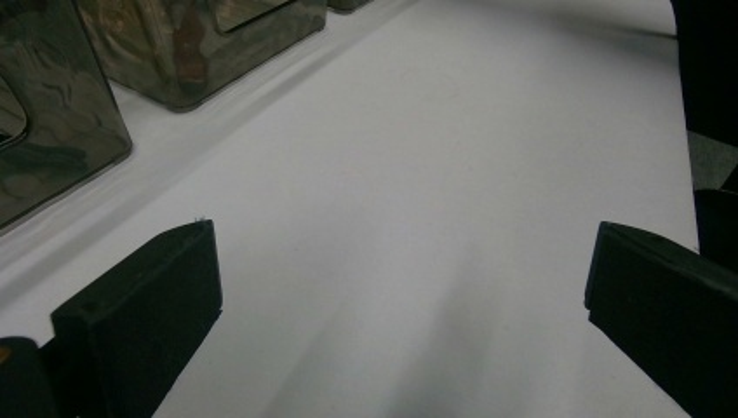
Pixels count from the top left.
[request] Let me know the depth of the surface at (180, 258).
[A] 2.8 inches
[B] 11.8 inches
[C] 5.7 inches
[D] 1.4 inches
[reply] [A]
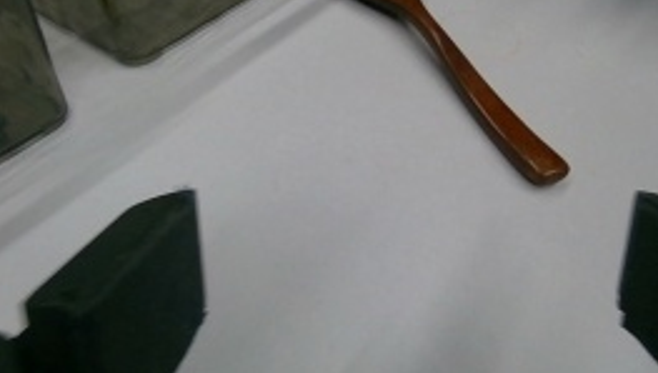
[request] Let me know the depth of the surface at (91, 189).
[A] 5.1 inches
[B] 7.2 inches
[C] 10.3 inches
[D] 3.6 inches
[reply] [B]
